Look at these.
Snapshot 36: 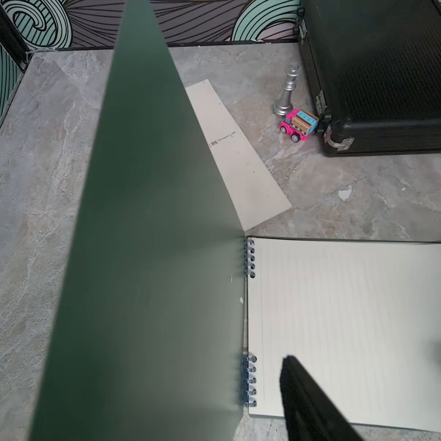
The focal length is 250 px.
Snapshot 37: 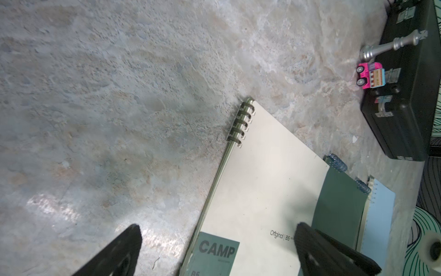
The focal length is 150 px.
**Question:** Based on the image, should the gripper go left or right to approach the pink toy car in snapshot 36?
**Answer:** right

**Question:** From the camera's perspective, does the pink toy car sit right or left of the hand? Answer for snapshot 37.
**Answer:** right

